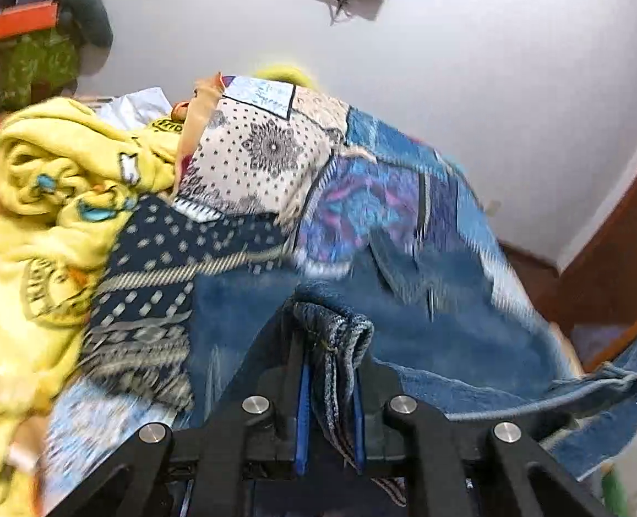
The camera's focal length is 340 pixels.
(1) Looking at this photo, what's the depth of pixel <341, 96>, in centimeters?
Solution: Pixel <341, 96> sits about 134.2 centimeters away.
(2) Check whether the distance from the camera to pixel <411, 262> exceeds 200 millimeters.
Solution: Yes.
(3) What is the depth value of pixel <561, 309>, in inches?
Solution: Around 67.2 inches.
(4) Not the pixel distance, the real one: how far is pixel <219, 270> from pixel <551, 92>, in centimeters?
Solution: Around 174.2 centimeters.
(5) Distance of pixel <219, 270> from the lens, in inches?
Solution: The camera is 14.8 inches from pixel <219, 270>.
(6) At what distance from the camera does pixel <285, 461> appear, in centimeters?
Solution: 6.5 centimeters from the camera.
